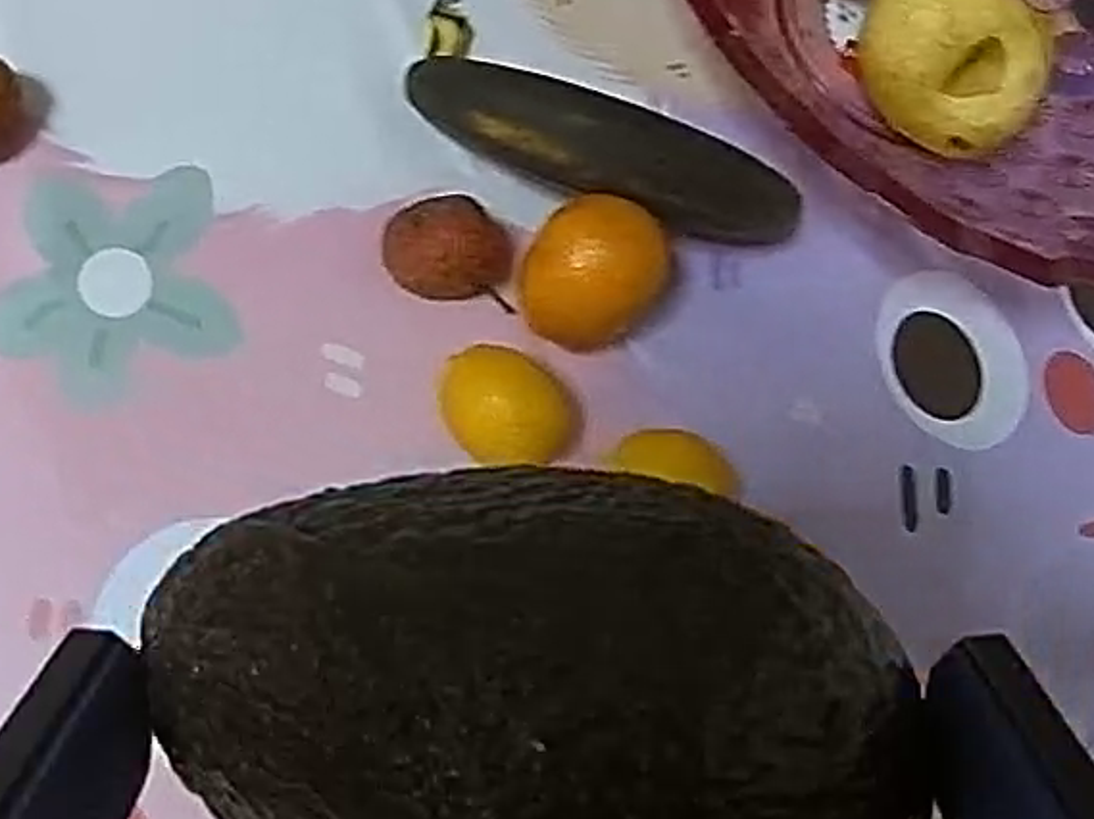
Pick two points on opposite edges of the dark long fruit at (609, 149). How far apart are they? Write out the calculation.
Actual span ≈ 13.1 cm
Edge pixels: (406, 74), (799, 220)
Apparent span = sqrt((799 - 406)^2 + (220 - 74)^2) = 419 px
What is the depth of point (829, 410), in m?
0.38
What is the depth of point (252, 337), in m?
0.33
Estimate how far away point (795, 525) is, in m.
0.36
